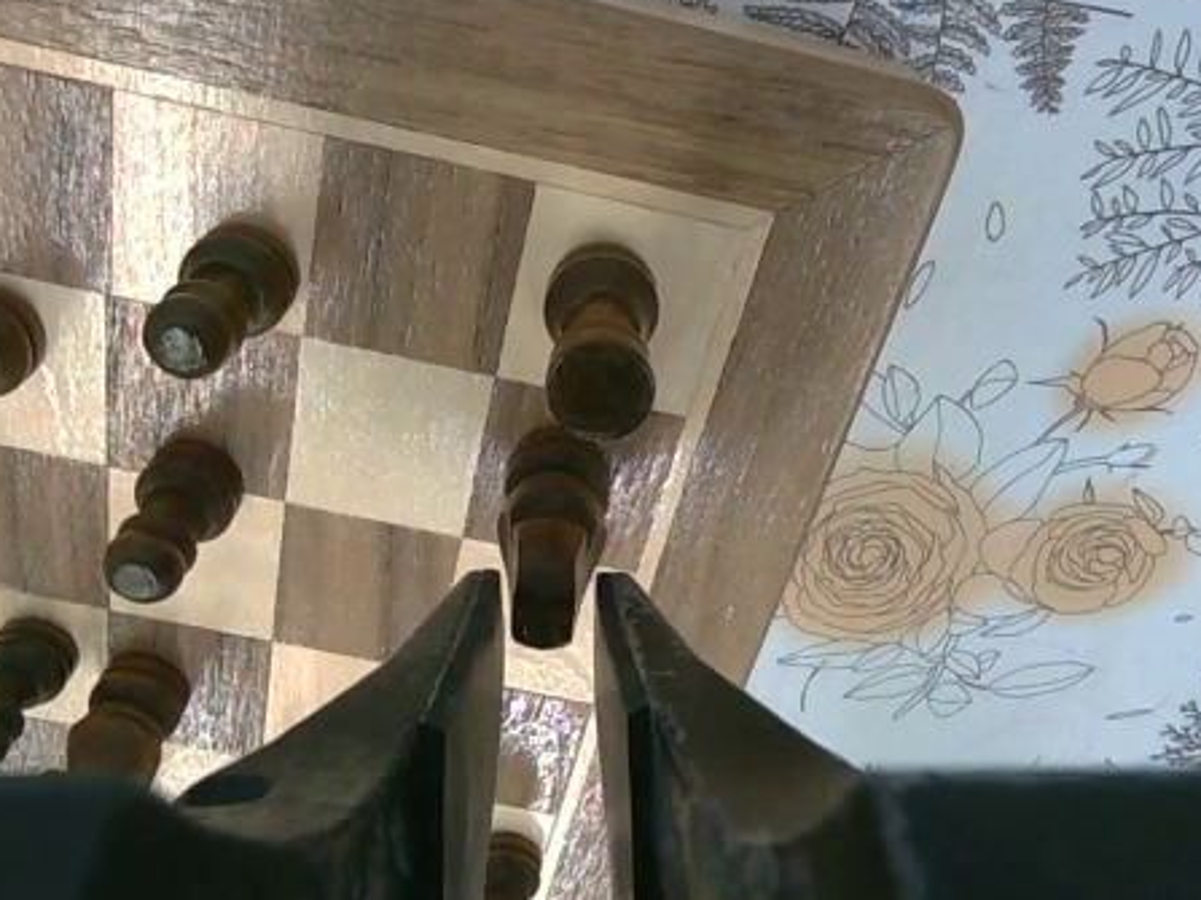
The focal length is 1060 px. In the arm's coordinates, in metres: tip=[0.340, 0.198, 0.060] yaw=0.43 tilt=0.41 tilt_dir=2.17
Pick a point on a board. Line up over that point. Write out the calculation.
Board: at (116, 65)
Where the gripper would land: (541, 602)
Gap right in the image ≈ -0.057 m
Gap up in the image ≈ 0.070 m
Image right, in the arm's axes = (cos(yaw), sin(yaw)) = (cos(0.43), sin(0.43)) = (0.909, 0.417)
Image up, in the arm's axes = (-sin(yaw), cos(yaw)) = (-0.417, 0.909)
Move = gap right × image right + gap up × image up = -0.057 × (0.909, 0.417) + 0.070 × (-0.417, 0.909) = (-0.081, 0.040) m
Goal = tip + move = (0.340, 0.198) + (-0.081, 0.040) = (0.259, 0.238) m
Length of the move = √((-0.081)² + 0.040²) = 0.090 m
Lined up before the move (within 0.02 m)? 0.090 ≥ 0.02, so no
